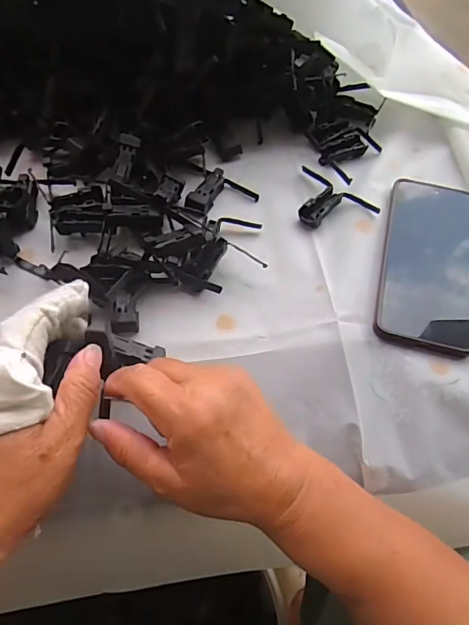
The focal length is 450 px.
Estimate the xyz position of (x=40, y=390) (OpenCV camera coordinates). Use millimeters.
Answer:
(-96, 39, 224)

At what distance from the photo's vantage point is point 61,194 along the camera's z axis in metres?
0.398

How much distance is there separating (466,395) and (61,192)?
370 millimetres

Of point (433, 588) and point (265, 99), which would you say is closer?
point (433, 588)

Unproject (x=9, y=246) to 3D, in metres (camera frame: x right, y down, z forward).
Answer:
(-0.182, -0.053, 0.364)

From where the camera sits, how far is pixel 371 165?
43.6cm

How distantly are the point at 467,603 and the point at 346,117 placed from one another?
417 millimetres

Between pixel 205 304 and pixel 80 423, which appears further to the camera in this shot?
pixel 205 304

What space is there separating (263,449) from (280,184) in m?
0.263

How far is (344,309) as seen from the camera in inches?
13.84

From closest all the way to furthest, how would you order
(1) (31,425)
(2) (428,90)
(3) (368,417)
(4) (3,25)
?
1. (1) (31,425)
2. (3) (368,417)
3. (4) (3,25)
4. (2) (428,90)

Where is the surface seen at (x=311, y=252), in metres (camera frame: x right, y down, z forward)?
(0.066, -0.052, 0.387)

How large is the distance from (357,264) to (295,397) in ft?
0.428

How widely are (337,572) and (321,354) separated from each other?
142 millimetres

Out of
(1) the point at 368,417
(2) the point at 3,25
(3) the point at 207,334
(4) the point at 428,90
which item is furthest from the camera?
(4) the point at 428,90

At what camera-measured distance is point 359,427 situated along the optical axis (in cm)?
31.2

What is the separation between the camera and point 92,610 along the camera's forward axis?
397mm

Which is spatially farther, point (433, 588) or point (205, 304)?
point (205, 304)

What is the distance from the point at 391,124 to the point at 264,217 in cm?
18.4

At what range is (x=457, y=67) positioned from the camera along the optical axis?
0.460 metres

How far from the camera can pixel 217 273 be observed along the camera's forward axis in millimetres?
379

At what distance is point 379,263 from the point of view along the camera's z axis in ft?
1.256

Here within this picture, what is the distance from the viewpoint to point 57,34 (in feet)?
1.316
